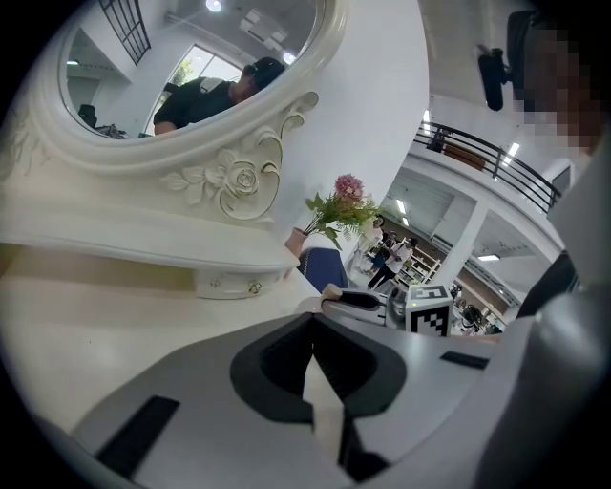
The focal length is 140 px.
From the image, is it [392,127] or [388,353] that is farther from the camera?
[392,127]

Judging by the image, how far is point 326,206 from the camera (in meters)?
0.320

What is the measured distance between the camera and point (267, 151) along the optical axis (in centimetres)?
24.5

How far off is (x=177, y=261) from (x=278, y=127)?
0.277 m

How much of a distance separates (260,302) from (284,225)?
23.1cm

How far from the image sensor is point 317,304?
0.784 ft

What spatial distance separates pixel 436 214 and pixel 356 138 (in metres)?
4.150

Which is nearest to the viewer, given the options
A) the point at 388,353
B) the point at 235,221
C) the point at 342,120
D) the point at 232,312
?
the point at 388,353

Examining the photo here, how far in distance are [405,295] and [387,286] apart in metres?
2.597

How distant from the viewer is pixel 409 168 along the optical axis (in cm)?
228.2

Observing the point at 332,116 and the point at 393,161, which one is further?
the point at 393,161

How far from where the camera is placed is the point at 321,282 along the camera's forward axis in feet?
1.913

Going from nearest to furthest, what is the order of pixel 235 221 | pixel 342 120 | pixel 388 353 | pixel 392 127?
pixel 388 353, pixel 235 221, pixel 342 120, pixel 392 127

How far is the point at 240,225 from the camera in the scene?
0.971 ft

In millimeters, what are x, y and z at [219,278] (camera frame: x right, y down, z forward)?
(-135, 53, 197)

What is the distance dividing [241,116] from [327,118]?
0.243 m

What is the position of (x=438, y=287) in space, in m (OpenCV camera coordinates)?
(0.209, 0.070, 0.177)

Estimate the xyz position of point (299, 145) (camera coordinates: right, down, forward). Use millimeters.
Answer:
(-20, -239, 310)

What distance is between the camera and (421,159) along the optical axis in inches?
83.30

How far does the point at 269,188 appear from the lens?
0.959 feet

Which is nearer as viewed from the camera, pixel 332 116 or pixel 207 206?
pixel 207 206

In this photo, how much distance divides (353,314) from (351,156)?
484mm

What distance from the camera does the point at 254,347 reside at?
0.058m
